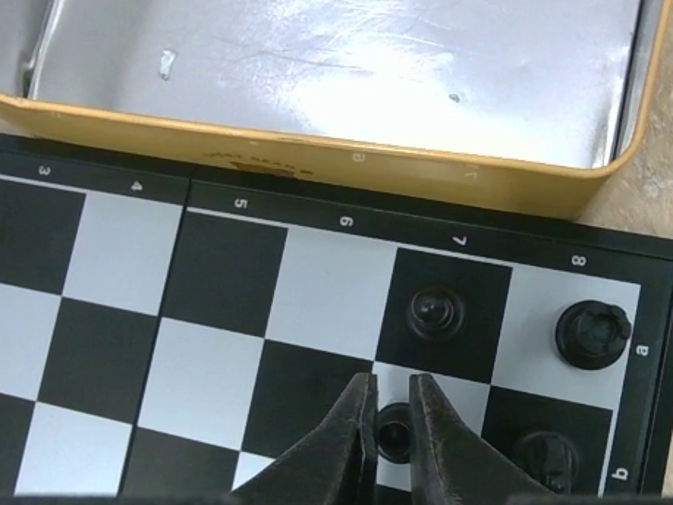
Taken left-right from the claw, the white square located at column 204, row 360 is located 5.3 centimetres left.
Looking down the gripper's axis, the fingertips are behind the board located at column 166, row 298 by 3.8 centimetres.
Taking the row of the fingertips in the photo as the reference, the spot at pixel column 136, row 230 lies above it.
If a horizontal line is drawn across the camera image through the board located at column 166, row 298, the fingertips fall below it.
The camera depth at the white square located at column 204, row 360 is 17.8 centimetres.
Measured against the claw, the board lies left.
